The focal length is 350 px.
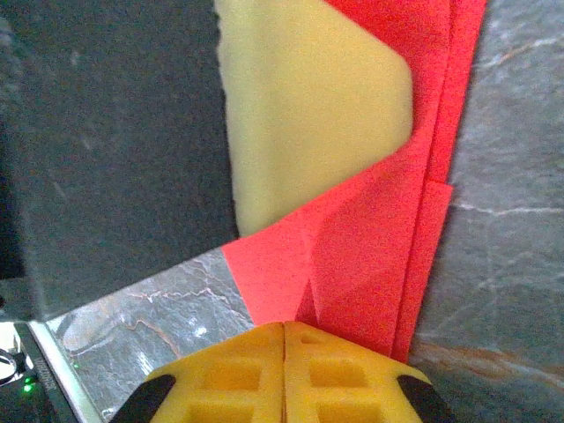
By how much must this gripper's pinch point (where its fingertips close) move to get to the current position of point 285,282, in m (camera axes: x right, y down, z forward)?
(0.000, -0.015, 0.002)

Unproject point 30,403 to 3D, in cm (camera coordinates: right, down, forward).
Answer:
(-22.1, 16.8, 29.6)

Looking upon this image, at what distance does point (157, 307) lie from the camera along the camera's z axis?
15.5 cm

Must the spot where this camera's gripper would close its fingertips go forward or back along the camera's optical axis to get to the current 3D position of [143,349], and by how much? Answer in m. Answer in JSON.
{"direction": "forward", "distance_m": 0.078}

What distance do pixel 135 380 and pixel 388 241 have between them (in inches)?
6.85

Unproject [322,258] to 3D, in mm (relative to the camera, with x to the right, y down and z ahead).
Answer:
(9, 12, 84)

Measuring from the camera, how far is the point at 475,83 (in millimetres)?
61

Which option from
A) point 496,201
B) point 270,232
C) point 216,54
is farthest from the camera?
point 270,232

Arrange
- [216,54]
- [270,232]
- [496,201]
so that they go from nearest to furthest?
[216,54] → [496,201] → [270,232]

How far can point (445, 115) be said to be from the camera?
2.50 inches

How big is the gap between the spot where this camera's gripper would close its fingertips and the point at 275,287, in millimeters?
14

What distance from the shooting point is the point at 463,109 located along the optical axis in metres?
0.063

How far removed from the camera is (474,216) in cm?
6.4

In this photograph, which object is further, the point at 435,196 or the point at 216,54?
the point at 435,196

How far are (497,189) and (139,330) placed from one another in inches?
6.65

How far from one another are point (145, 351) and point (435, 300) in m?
0.150

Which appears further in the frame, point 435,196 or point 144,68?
point 435,196

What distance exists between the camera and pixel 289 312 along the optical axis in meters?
0.096

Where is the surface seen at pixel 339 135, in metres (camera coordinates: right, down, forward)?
(0.008, -0.011, 0.051)

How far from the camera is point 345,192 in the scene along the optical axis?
77 mm

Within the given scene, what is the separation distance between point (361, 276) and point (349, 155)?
0.035 metres

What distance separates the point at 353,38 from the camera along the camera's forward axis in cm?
5.0

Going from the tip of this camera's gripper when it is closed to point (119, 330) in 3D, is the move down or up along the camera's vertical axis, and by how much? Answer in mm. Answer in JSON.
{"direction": "down", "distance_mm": 33}

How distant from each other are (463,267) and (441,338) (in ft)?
0.054

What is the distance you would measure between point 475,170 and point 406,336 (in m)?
0.038

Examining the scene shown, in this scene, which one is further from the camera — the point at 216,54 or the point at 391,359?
the point at 391,359

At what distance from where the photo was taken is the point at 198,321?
0.436 ft
